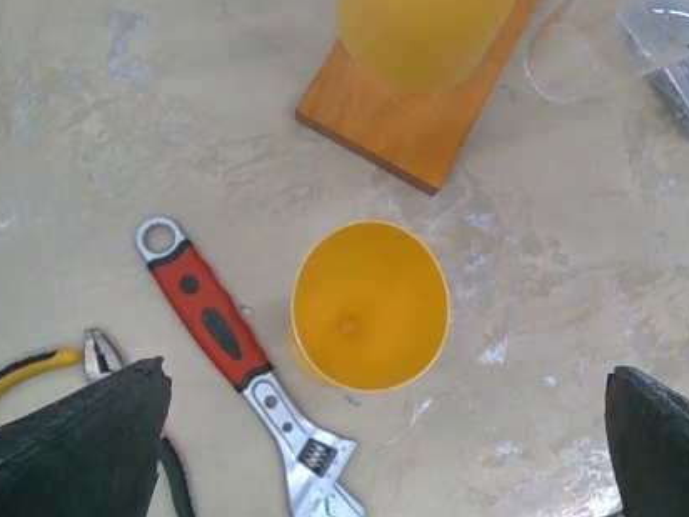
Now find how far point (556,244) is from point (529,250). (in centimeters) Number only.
2.3
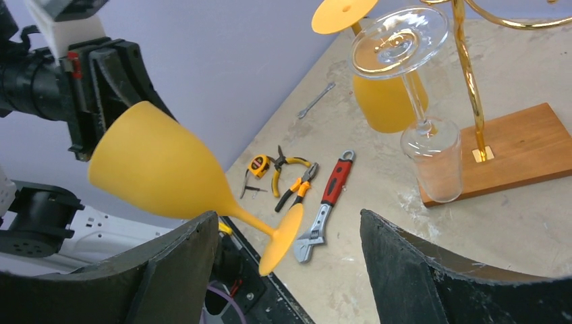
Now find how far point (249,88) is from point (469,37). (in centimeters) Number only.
54.7
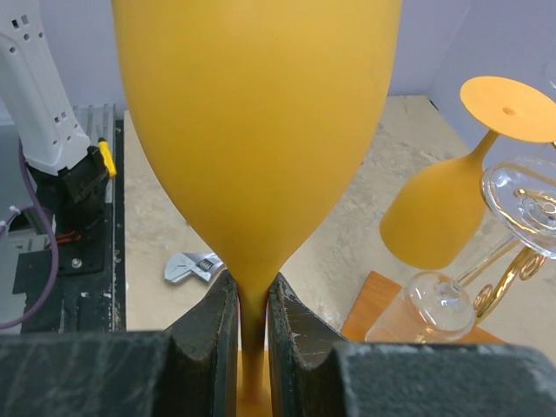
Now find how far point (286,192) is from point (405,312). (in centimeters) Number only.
26.1
